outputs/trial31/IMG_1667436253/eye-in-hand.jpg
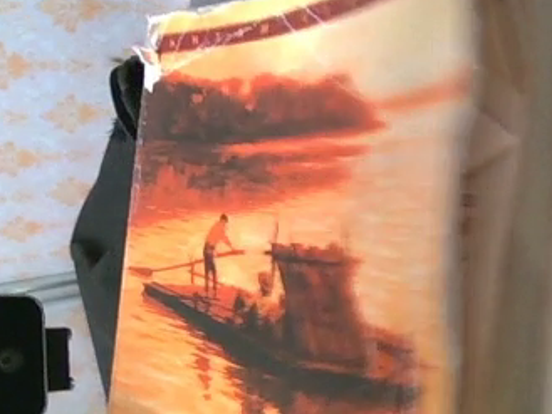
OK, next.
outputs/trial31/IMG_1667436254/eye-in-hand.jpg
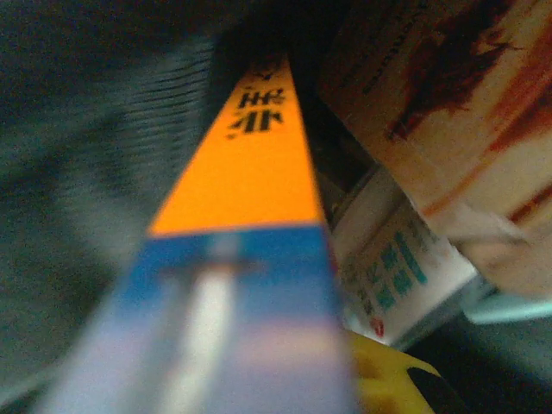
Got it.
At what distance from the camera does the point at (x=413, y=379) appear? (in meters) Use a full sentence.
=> The distance between the camera and the point at (x=413, y=379) comes out to 0.060 m.
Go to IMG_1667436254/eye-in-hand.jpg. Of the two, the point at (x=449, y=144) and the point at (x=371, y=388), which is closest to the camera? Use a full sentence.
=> In the comparison between the point at (x=449, y=144) and the point at (x=371, y=388), the closer to the camera is the point at (x=371, y=388).
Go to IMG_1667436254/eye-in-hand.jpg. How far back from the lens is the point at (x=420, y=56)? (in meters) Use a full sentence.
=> Relative to the camera, the point at (x=420, y=56) sits at a depth of 0.112 m.
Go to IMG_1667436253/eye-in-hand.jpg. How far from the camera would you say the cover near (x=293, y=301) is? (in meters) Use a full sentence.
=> The camera is separated from the cover near (x=293, y=301) by 0.115 m.
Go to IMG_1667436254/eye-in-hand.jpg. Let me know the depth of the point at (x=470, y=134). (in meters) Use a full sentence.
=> The camera sees the point at (x=470, y=134) at a depth of 0.091 m.
